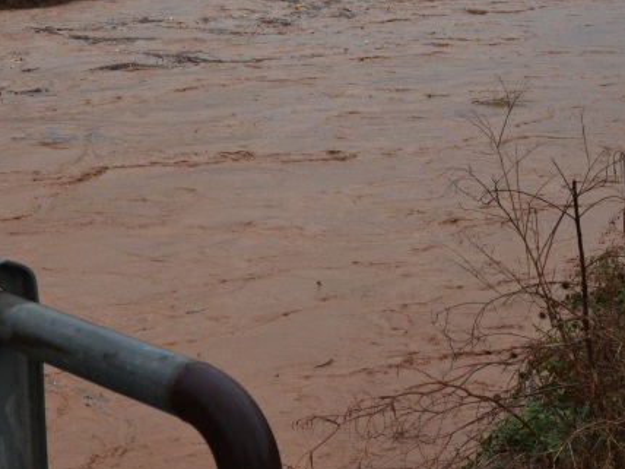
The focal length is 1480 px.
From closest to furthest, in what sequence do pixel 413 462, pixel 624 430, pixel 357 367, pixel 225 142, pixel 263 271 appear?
1. pixel 624 430
2. pixel 413 462
3. pixel 357 367
4. pixel 263 271
5. pixel 225 142

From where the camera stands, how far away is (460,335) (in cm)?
857

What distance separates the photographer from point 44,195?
42.1 ft

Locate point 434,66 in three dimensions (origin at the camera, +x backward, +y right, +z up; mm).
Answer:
(-22914, 1888, 2605)

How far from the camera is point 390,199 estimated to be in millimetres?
12567

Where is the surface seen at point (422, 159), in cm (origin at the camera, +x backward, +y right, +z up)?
(-1451, 108, 73)

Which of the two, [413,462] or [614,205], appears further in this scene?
[614,205]

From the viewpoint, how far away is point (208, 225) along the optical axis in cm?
1166

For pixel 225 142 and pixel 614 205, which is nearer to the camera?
pixel 614 205

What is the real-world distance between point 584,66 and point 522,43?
393 cm

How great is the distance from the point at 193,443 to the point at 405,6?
30.9 meters

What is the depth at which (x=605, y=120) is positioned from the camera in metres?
17.1

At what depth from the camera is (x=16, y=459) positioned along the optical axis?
1.80 meters

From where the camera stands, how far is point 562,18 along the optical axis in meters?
32.6

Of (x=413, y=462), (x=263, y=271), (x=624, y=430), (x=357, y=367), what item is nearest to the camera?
(x=624, y=430)

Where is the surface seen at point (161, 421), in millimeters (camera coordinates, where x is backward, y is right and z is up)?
(-7101, -723, -890)

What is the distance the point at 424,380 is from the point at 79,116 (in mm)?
10598

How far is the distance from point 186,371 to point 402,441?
17.1 ft

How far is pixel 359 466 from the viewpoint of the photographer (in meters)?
6.47

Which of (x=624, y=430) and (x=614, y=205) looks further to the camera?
(x=614, y=205)

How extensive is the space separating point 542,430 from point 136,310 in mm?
4246

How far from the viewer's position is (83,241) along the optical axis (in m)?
11.1

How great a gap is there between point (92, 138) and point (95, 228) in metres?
4.55
